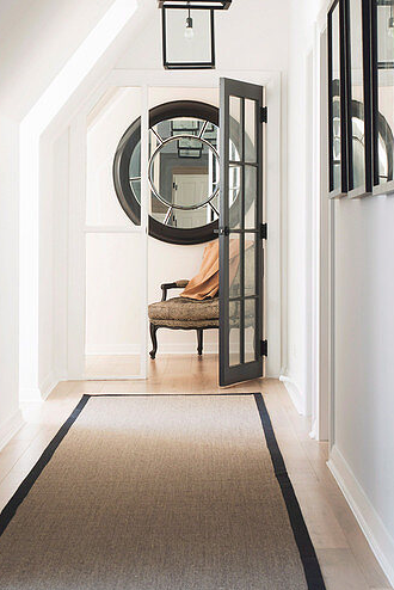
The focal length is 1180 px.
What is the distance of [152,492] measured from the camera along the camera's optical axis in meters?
4.73

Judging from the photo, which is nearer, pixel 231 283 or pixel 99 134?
pixel 231 283

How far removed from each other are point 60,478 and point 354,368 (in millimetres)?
1306

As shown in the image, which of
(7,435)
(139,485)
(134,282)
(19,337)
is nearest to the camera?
(139,485)

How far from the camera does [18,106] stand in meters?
6.01

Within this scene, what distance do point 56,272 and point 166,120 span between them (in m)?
2.34

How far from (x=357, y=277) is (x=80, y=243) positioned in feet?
12.0

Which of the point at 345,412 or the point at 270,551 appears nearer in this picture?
the point at 270,551

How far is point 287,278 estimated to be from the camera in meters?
8.00

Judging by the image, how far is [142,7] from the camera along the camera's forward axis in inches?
285

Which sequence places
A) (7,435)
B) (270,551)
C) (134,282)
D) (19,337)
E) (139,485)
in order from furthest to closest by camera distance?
(134,282), (19,337), (7,435), (139,485), (270,551)

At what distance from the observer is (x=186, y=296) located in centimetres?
911

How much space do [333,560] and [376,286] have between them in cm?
90

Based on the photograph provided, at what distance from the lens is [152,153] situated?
31.7ft

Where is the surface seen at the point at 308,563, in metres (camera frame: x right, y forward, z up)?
(0.34, 3.82, -0.83)

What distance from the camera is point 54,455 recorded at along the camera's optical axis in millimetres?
5462

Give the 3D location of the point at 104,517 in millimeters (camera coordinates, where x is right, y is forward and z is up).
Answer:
(-337, 4340, -799)

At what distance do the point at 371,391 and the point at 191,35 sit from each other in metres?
2.15

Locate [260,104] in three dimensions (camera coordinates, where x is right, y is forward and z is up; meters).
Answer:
(0.43, 7.95, 1.29)

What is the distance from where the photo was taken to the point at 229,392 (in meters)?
7.40

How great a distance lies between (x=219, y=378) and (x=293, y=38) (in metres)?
2.23

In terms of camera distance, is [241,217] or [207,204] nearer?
[241,217]

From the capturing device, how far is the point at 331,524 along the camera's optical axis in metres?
4.29
